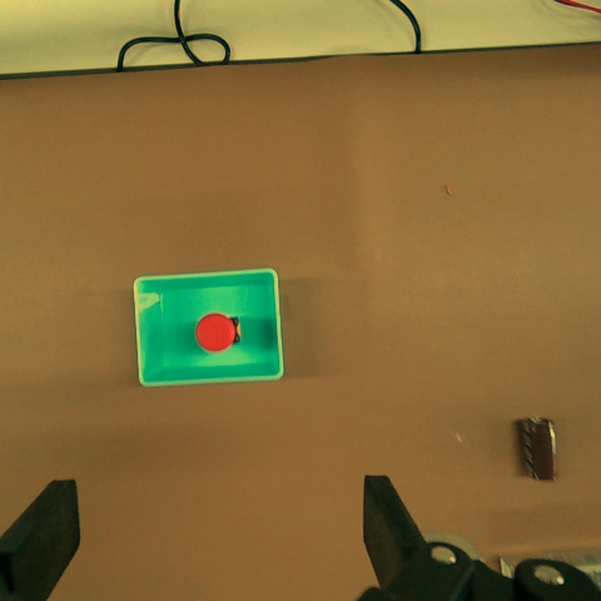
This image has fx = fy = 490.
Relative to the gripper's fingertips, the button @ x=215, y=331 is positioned 27 mm left, 11 mm up and 307 mm forward.
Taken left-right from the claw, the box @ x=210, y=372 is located 36 mm left.
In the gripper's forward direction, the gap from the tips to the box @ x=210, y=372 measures 347 mm.
